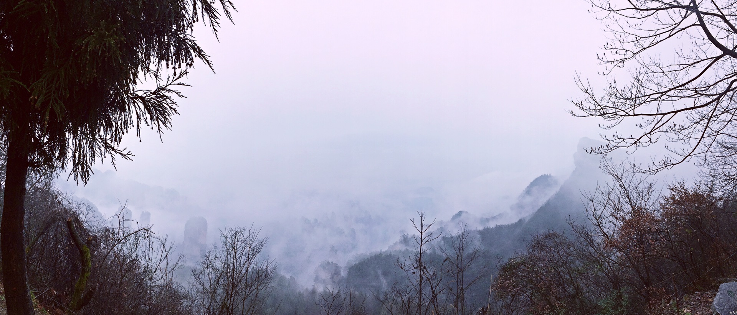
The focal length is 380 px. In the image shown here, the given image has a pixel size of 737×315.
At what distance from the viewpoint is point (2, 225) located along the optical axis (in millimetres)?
3625

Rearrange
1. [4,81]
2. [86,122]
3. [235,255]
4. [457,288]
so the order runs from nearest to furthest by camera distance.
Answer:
[4,81], [86,122], [457,288], [235,255]

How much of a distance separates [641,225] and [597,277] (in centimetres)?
245

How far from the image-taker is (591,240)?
41.9 ft

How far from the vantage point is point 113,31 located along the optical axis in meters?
3.37

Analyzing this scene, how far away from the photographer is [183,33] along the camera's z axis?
433 centimetres

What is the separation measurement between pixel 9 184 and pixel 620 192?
1499 centimetres

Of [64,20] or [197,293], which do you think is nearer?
[64,20]

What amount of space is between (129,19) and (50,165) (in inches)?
82.2

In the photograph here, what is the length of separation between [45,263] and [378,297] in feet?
21.0

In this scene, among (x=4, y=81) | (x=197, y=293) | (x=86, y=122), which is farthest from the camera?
(x=197, y=293)

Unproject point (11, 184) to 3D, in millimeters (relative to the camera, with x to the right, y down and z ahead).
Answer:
(-3496, 265, 3701)

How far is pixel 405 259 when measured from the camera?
722 centimetres

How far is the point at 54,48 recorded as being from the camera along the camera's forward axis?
3.30 metres

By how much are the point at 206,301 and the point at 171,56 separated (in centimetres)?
598

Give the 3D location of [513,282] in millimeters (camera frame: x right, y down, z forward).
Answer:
(4765, 4108, 12422)

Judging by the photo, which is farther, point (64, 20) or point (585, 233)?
point (585, 233)

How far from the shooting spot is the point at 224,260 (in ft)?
22.4

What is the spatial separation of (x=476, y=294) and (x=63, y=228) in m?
39.1

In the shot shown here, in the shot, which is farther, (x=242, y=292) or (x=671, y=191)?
(x=671, y=191)

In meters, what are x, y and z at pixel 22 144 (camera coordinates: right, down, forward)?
(-3.27, -0.12, 3.57)

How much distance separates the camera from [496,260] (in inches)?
1886

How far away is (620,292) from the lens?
10680 mm
